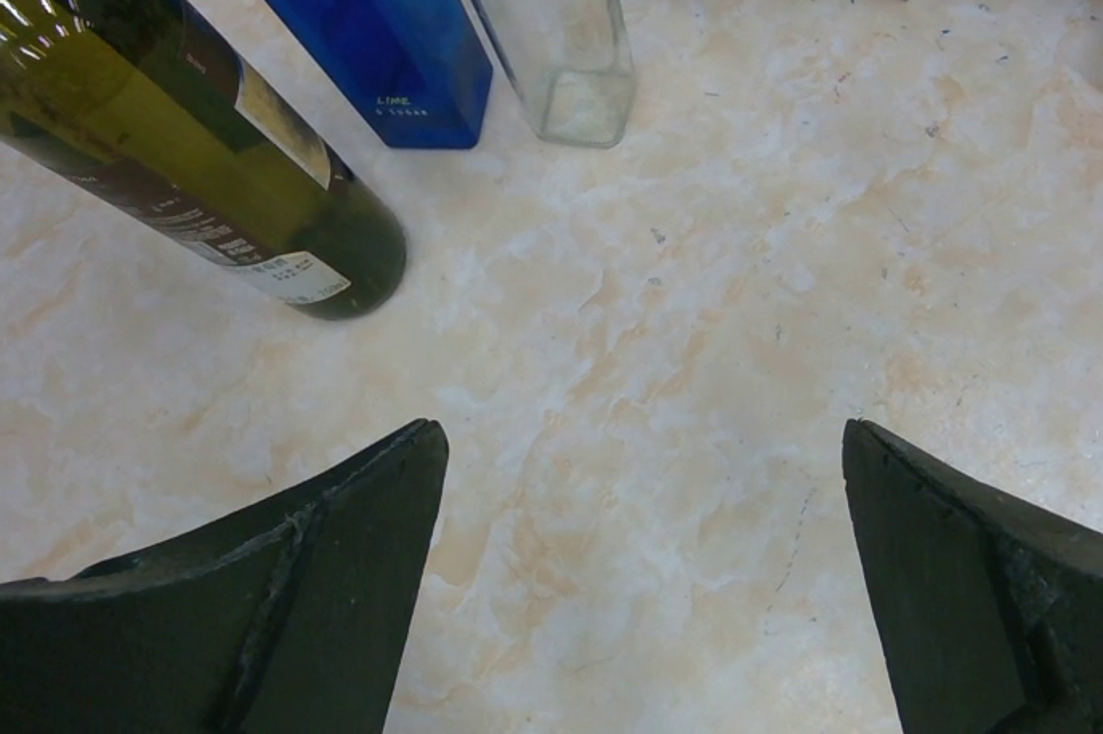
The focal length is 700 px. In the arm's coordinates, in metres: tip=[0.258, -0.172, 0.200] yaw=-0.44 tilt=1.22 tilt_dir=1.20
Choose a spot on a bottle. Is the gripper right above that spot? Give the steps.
Bottle: at (98, 76)
Spot straight below the gripper: (709, 523)
Offset right in the image ≈ -0.169 m
Offset up in the image ≈ 0.116 m
Image right, in the arm's axes = (cos(yaw), sin(yaw)) = (cos(-0.44), sin(-0.44)) = (0.905, -0.426)
Image up, in the arm's axes = (-sin(yaw), cos(yaw)) = (0.426, 0.905)
Move = offset right × image right + offset up × image up = -0.169 × (0.905, -0.426) + 0.116 × (0.426, 0.905) = (-0.104, 0.177) m
Goal = tip + move = (0.258, -0.172) + (-0.104, 0.177) = (0.154, 0.005) m
Distance to move = √((-0.104)² + 0.177²) = 0.205 m
Lined up (within 0.02 m)? 0.205 ≥ 0.02, so no
